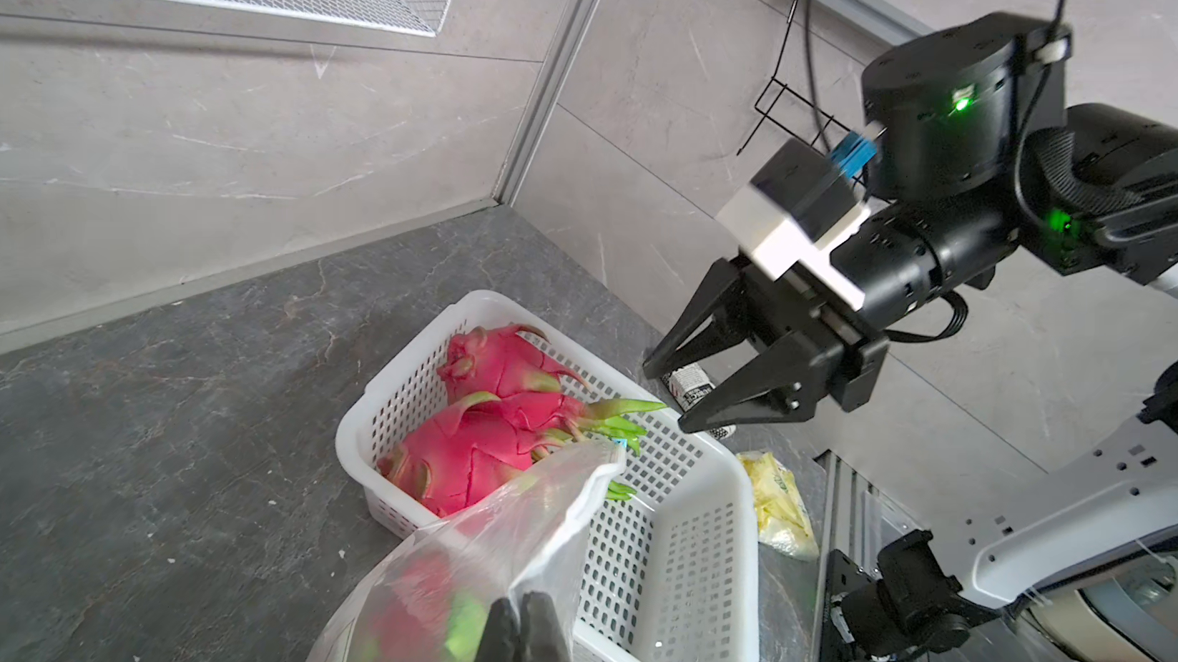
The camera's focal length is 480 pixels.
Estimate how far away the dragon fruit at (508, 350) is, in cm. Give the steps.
Actual size ≈ 6.8 cm
Opposite edges: (506, 326), (512, 395)
Size in the image = √((512 - 506)² + (395 - 326)²) = 69 px
Distance = focal length · actual size / size in the image = 480 · 6.8 / 69 = 47.3 cm
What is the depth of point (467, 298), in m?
0.500
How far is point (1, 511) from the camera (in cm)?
32.0
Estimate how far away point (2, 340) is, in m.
0.389
